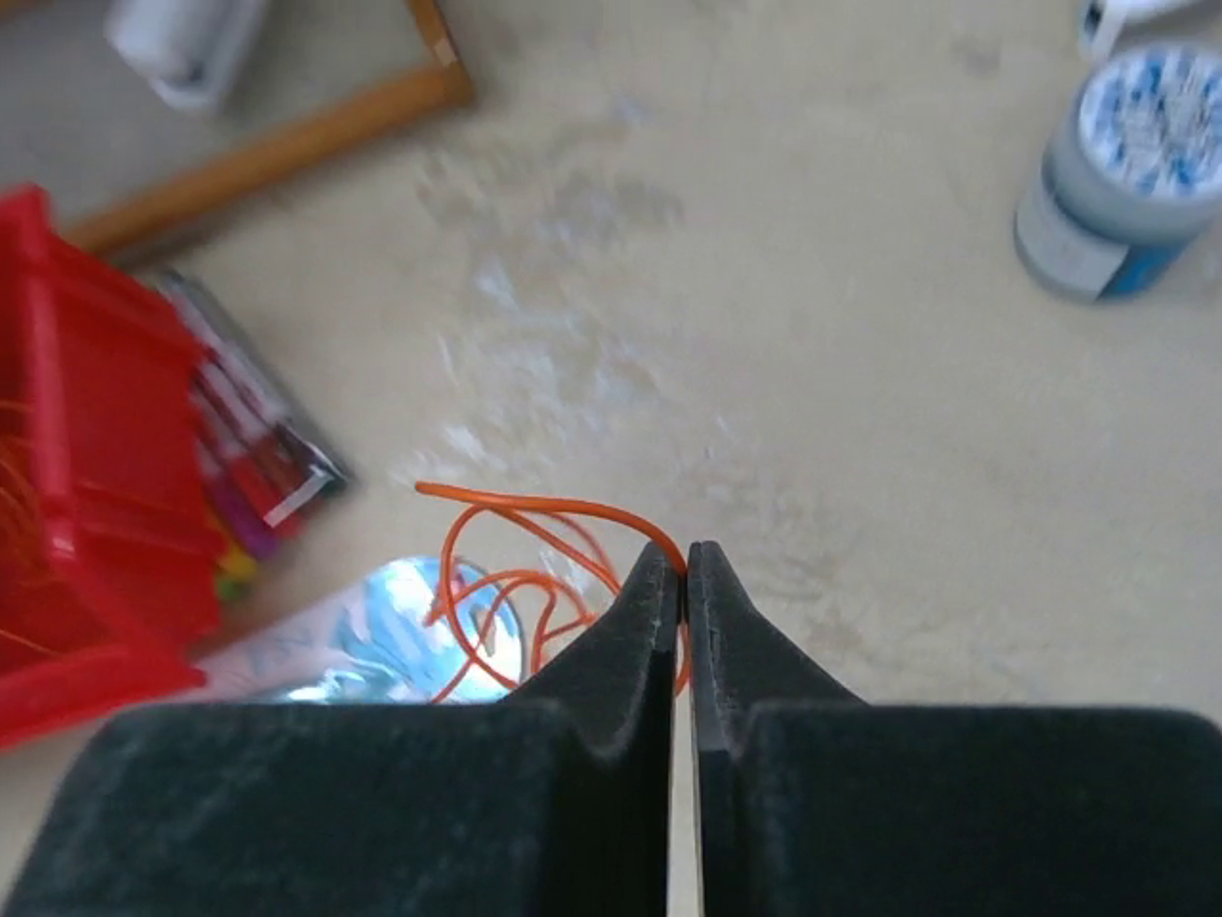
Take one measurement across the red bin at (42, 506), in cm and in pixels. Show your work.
Actual span: about 18.7 cm
Edges: (42, 193), (42, 732)
Span in the image = 732 - 193 = 539 px
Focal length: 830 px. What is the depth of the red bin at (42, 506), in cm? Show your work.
Distance = focal length * actual span / span in the image = 830 * 18.7 / 539 = 28.8 cm
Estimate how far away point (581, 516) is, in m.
0.332
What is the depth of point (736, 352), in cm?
34.4
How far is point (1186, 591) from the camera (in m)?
0.300
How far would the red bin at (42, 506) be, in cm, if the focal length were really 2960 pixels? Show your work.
Distance = focal length * actual span / span in the image = 2960 * 18.7 / 539 = 102.7 cm
